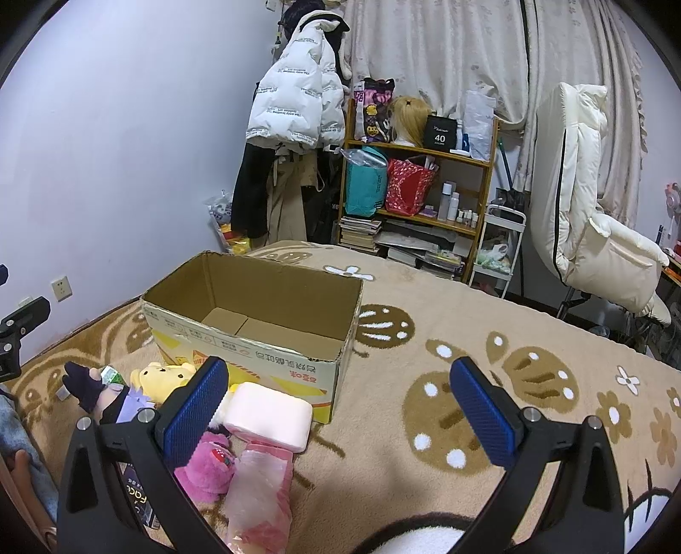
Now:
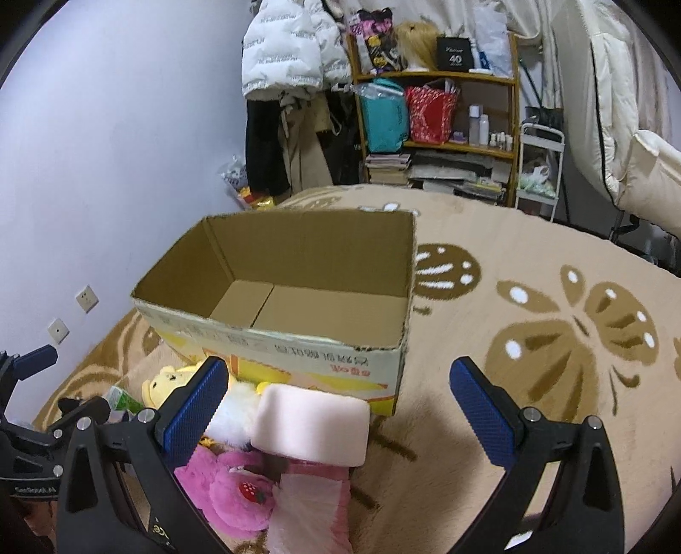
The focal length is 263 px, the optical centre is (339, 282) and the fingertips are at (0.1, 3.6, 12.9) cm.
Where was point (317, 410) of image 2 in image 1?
[275, 404]
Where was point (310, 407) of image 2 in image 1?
[271, 401]
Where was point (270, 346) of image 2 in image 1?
[252, 352]
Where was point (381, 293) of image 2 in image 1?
[329, 336]
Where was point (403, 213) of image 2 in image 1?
[356, 279]
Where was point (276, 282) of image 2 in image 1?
[249, 315]
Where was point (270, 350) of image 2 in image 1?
[251, 355]
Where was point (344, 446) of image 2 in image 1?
[292, 433]
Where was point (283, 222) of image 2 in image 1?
[265, 270]
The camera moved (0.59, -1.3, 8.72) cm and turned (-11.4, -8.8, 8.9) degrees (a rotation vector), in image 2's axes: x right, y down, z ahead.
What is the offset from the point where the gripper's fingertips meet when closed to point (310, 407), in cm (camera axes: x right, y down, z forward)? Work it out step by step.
Match in image 1: (271, 401)
Lens distortion: too large to triangulate
Depth ≈ 16.1 cm
Right of the camera ≈ -1.9 cm
Down from the camera ≈ 8.3 cm
From the fingertips = (right, down, depth) - fingertips = (-1.9, 8.3, 16.1) - (0.1, 3.6, 12.9) = (-2.0, 4.7, 3.2) cm
Between the fingers? no
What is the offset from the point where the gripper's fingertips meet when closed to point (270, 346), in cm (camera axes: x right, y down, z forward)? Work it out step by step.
Match in image 1: (252, 352)
Lens distortion: too large to triangulate
Depth ≈ 15.2 cm
Right of the camera ≈ -4.2 cm
Down from the camera ≈ 3.9 cm
From the fingertips = (right, down, depth) - fingertips = (-4.2, 3.9, 15.2) - (0.1, 3.6, 12.9) = (-4.3, 0.3, 2.3) cm
Between the fingers? no
